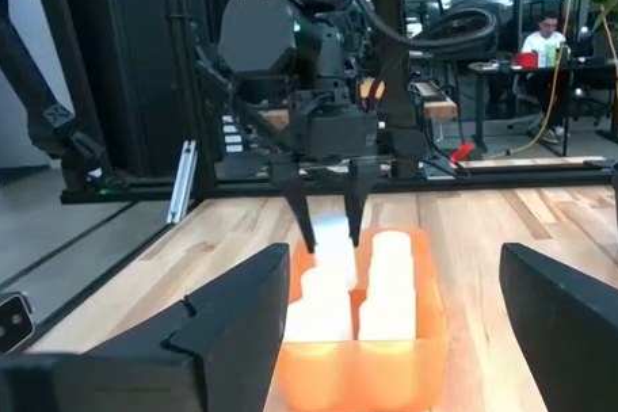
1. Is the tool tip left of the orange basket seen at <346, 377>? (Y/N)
N.
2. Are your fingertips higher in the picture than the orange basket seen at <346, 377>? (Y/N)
Y.
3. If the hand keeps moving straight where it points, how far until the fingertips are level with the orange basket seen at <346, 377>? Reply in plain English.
In the pointing direction, the distance still to close between the jaws and the orange basket seen at <346, 377> is 12.7 cm.
